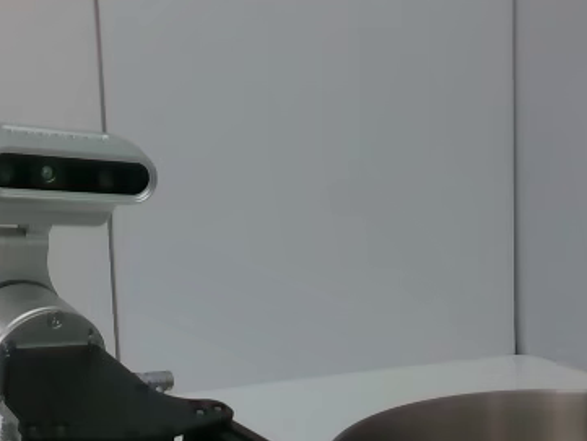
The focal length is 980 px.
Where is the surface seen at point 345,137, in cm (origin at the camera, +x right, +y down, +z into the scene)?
(5.0, -8.0, 95.5)

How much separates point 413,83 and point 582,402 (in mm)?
528

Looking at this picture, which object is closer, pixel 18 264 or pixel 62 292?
pixel 18 264

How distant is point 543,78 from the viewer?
38.00 inches

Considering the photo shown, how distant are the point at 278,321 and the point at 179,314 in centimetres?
9.8

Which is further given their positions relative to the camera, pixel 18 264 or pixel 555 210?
pixel 555 210

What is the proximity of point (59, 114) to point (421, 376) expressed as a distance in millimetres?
421

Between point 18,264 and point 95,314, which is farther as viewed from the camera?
point 95,314

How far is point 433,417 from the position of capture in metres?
0.503

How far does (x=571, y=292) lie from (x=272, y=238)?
0.287 m

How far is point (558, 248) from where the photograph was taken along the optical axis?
95.7cm

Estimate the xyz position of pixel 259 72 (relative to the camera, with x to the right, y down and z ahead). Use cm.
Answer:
(-3.2, -13.9, 92.5)

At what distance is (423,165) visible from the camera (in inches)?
38.64

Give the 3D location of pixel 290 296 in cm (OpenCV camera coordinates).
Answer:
(-0.3, 7.4, 94.8)

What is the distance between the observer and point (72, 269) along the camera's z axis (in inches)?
34.90

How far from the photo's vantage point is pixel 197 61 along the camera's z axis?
906 mm

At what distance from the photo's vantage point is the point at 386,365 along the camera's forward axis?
98.5 centimetres

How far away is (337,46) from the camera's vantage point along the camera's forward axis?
0.947 m

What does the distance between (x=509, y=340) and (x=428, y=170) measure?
20.0 centimetres

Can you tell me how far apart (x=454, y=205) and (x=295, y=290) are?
0.185 m

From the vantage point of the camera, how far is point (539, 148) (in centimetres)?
97.7
